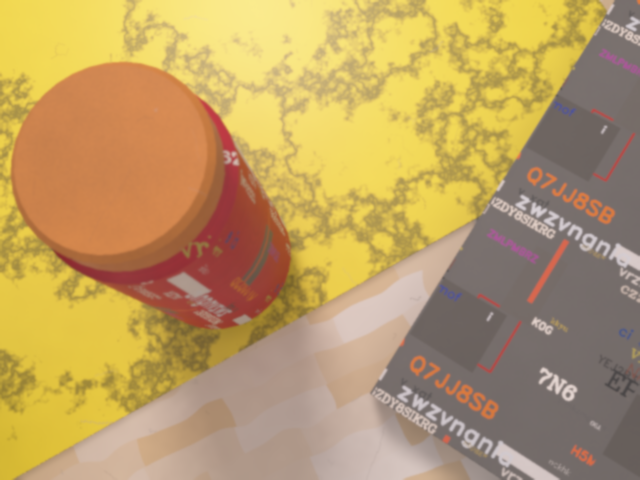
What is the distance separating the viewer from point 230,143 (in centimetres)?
24.1

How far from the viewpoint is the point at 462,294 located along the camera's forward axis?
322mm

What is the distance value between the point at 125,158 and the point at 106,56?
0.18 metres

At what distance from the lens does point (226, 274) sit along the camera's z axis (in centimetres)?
26.7

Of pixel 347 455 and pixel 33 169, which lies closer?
pixel 33 169

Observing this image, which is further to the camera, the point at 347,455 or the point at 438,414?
the point at 347,455

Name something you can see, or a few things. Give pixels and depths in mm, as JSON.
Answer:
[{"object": "jar", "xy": [149, 195], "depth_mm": 220}]

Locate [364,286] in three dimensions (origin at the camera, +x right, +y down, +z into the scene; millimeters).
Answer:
(19, 19, 349)

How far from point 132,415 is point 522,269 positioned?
169mm

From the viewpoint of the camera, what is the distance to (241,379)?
1.134 feet

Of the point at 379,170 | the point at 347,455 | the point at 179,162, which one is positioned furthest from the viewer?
the point at 379,170

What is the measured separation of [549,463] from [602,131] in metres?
0.13

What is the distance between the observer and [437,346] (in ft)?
1.05

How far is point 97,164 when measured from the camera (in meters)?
0.22

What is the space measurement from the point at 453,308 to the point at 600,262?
58 mm

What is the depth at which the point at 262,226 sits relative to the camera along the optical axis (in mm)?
281

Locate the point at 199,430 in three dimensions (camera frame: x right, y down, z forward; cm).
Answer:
(-4.9, 7.8, 34.3)

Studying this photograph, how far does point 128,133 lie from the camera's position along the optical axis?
0.22 m
